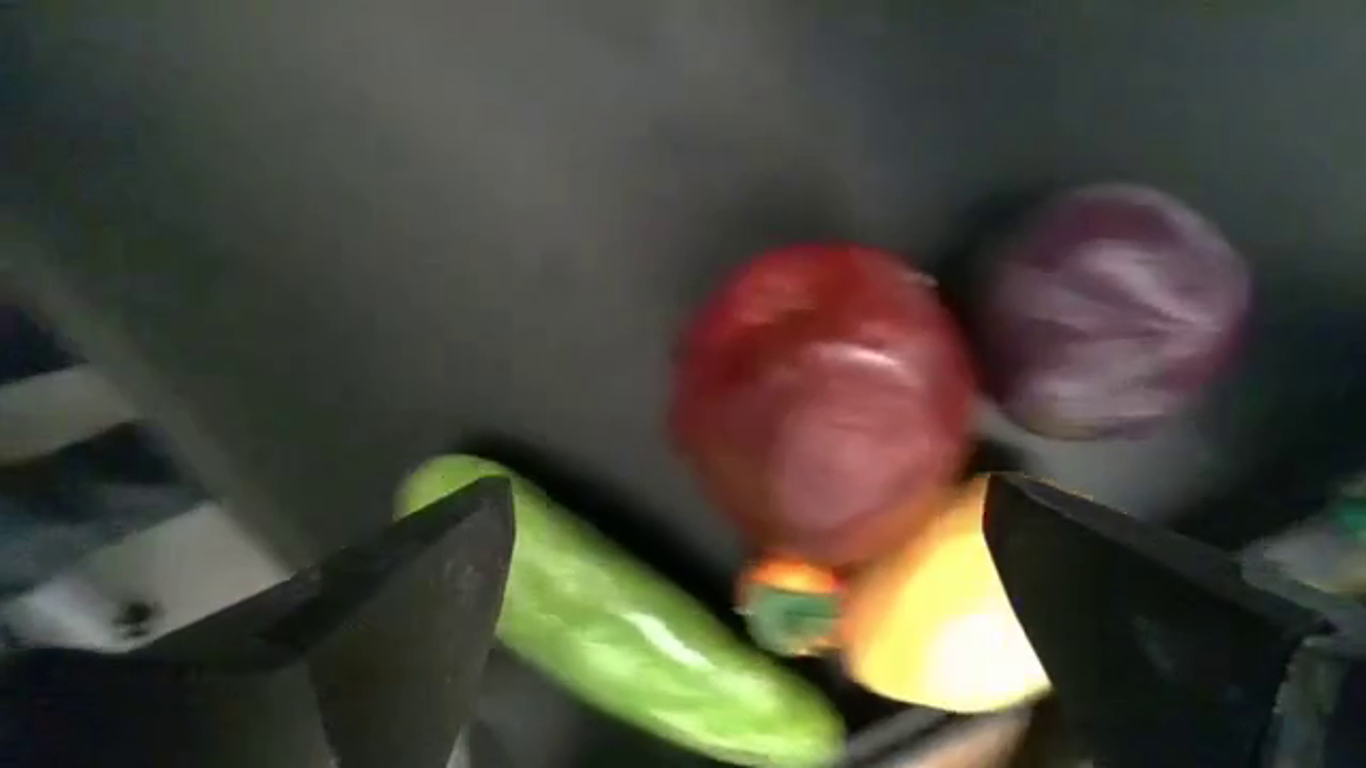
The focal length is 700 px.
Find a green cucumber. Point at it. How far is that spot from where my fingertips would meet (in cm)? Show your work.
Where the fingertips would meet: pixel (766, 506), depth ≈ 10.9 cm
Green cucumber: pixel (600, 621), depth ≈ 22.2 cm
Forward = object depth − fingertip depth = 22.2 − 10.9 = 11.3 cm
Right of the fingertips ≈ -4.2 cm
Down from the fingertips ≈ 5.6 cm
Distance = √(forward² + right² + down²) = √(11.3² + (-4.2)² + 5.6²) = 13.3 cm
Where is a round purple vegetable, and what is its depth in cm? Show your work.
Location: (1121, 286)
Opposite edges: (1027, 231), (1187, 403)
Size in pixels = √((1187 − 1027)² + (403 − 231)²) = 235 px
True size ≈ 6.0 cm
Depth = focal length × true size ÷ size in pixels = 700 × 6.0 ÷ 235 = 17.9 cm
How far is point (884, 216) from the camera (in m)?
0.21
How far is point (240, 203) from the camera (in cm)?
23.4
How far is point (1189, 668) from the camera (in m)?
0.07
